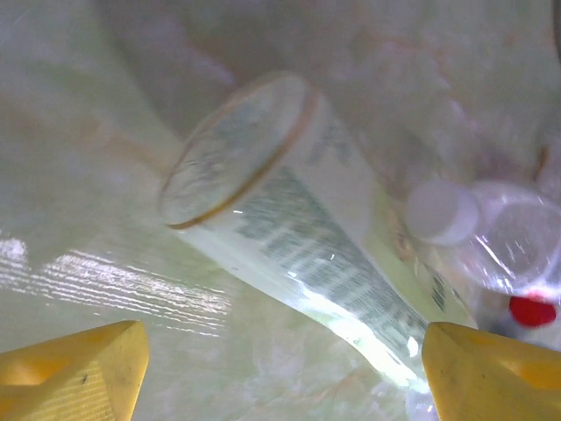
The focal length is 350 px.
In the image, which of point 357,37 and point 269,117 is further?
point 357,37

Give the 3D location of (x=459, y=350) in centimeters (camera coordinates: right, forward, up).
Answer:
(4.0, 7.6, -3.1)

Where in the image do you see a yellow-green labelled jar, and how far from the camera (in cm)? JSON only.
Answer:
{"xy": [289, 220], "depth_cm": 9.4}

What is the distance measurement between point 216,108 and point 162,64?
2.5cm

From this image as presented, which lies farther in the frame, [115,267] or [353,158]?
[115,267]

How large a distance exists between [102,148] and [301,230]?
3.17 inches

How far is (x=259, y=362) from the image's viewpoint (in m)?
0.188

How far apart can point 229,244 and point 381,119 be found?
124 mm

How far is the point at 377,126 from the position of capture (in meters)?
0.182

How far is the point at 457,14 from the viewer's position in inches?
7.36

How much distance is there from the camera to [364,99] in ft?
0.567

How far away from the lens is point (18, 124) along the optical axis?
0.363 feet

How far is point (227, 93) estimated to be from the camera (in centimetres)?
14.0

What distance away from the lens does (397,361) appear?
6.13 inches

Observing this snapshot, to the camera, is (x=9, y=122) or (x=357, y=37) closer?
(x=9, y=122)

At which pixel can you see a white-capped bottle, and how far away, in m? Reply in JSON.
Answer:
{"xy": [443, 211], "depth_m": 0.164}

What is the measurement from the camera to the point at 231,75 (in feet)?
0.455

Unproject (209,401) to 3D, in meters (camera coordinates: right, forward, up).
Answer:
(-0.037, 0.179, -0.100)

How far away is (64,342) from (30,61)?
0.088 metres
